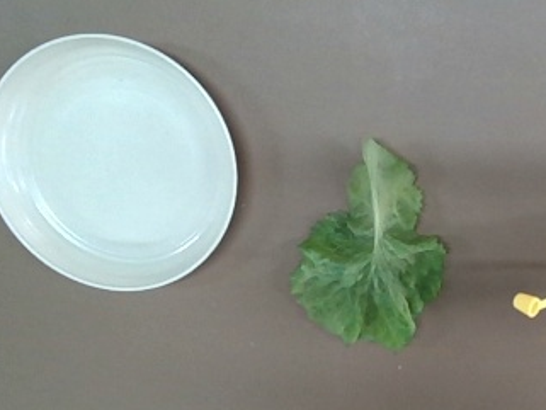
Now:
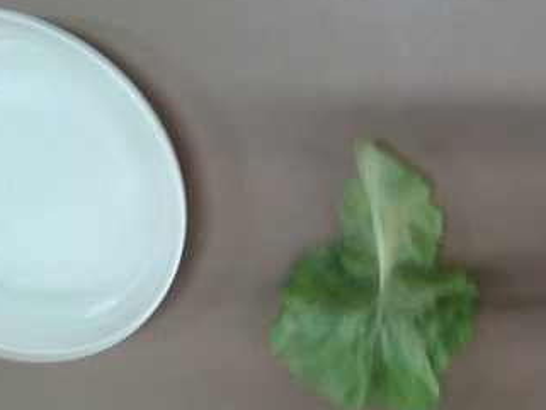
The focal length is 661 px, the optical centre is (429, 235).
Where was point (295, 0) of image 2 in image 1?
[324, 38]
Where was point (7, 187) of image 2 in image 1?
[106, 162]
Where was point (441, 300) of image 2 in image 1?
[418, 256]
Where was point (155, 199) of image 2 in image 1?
[214, 175]
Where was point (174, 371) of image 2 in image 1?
[216, 308]
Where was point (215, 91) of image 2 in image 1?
[263, 98]
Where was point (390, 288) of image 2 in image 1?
[382, 245]
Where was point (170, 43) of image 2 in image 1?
[234, 63]
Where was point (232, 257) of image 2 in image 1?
[266, 221]
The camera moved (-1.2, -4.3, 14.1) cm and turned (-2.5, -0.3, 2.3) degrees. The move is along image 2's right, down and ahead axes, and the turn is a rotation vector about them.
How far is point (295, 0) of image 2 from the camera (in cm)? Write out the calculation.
In image 1: (324, 38)
Lens distortion: small
With the camera's turn undone = (324, 38) rotated by (2.5, 0.3, -2.3) degrees = (318, 11)
Parallax in x = 318 - 295 = 23 px
Pixels from centre = 318 - 429 = -111 px
Depth = (focal length * move right - pixels from centre * move ahead) / parallax = (661 * (-1.2) - (-111) * 14.1) / 23 = (-793.2 - (-1565.1)) / 23 = 771.9 / 23 = 33.6 cm
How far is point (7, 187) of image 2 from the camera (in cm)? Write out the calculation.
In image 1: (106, 162)
Lens distortion: small
With the camera's turn undone = (106, 162) rotated by (2.5, 0.3, -2.3) degrees = (105, 146)
Parallax in x = 105 - 7 = 98 px
Pixels from centre = 105 - 429 = -324 px
Depth = (focal length * move right - pixels from centre * move ahead) / parallax = (661 * (-1.2) - (-324) * 14.1) / 98 = (-793.2 - (-4568.4)) / 98 = 3775.2 / 98 = 38.5 cm
